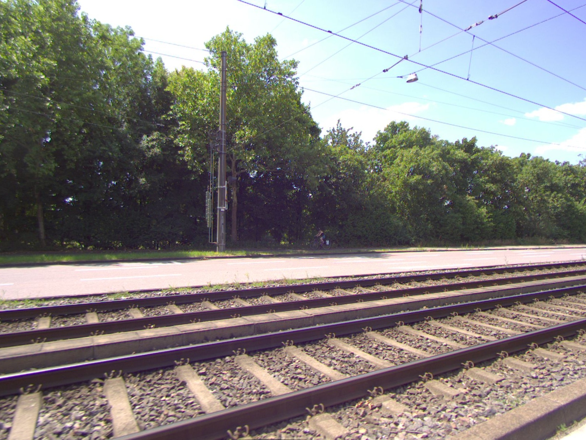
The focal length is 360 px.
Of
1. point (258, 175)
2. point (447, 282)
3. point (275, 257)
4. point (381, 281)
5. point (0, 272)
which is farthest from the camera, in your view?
point (258, 175)

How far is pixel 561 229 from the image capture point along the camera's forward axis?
1747 inches

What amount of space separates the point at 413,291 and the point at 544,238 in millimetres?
42596

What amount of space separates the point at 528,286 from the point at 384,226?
23.3 m

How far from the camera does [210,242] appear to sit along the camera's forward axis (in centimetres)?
2580

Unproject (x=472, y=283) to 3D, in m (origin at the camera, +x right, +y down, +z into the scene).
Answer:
(4.33, 1.48, 8.97)

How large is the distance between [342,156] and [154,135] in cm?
1499

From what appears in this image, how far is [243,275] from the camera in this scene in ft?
33.6

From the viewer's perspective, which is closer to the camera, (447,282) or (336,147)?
(447,282)

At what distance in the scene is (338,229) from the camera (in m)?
30.5

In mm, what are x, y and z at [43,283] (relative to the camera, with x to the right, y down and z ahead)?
(-6167, 1502, 8593)

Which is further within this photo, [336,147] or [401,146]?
[401,146]

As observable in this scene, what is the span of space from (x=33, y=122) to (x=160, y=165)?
33.8 feet

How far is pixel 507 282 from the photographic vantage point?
8.59 m

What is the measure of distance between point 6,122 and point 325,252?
17758mm

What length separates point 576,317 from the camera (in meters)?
5.53

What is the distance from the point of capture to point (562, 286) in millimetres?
8738

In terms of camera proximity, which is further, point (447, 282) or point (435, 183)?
point (435, 183)

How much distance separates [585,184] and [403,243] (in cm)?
3570

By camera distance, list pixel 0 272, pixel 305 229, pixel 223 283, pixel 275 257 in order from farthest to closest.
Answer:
pixel 305 229
pixel 275 257
pixel 0 272
pixel 223 283

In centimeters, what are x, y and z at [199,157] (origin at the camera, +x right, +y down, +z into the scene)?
(-680, -432, 2580)

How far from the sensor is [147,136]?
74.7 ft

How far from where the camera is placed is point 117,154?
21.6 metres
